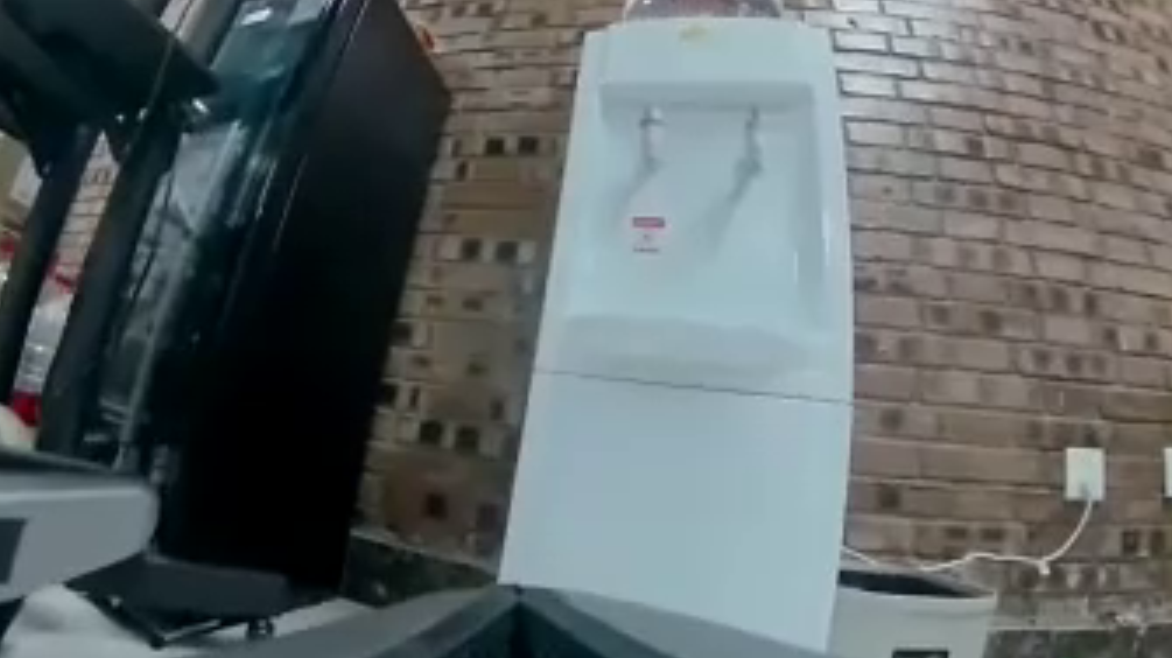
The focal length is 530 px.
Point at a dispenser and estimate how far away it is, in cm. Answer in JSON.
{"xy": [694, 330], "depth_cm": 44.3}
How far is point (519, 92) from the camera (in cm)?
105.8
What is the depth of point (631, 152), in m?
0.562
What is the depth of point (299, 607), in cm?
75.1
